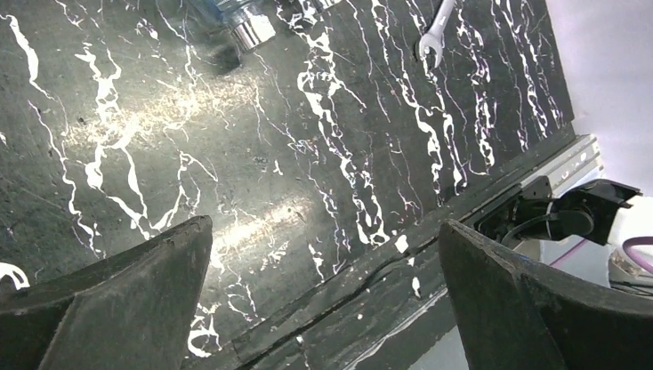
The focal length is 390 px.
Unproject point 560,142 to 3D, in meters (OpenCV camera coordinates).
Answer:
(0.421, -0.076, 0.684)

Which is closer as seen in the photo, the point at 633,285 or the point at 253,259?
the point at 253,259

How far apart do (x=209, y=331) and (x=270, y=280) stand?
71mm

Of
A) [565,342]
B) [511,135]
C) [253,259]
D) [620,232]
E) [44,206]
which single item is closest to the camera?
[565,342]

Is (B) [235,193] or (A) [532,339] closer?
(A) [532,339]

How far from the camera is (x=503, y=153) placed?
0.591m

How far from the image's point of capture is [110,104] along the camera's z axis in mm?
315

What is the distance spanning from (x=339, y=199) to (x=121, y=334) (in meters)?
0.349

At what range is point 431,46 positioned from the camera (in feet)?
1.651

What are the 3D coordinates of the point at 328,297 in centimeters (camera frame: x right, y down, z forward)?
(0.2, 12.3, 42.4)

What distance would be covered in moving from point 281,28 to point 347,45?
83 millimetres

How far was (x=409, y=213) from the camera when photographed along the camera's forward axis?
48.4 cm

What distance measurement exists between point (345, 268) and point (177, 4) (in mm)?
314

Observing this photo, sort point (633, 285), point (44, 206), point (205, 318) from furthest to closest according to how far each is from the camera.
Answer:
point (633, 285)
point (205, 318)
point (44, 206)

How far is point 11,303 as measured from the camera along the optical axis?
0.066 m

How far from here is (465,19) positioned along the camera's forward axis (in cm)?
55.1

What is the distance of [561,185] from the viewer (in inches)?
26.41

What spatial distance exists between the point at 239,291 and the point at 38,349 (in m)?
0.317

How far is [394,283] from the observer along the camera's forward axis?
471 millimetres

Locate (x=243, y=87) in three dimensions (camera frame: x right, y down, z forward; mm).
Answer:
(-81, -95, 374)

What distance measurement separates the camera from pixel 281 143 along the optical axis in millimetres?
394

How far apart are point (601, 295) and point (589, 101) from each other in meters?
0.785

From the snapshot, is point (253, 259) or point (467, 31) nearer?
point (253, 259)
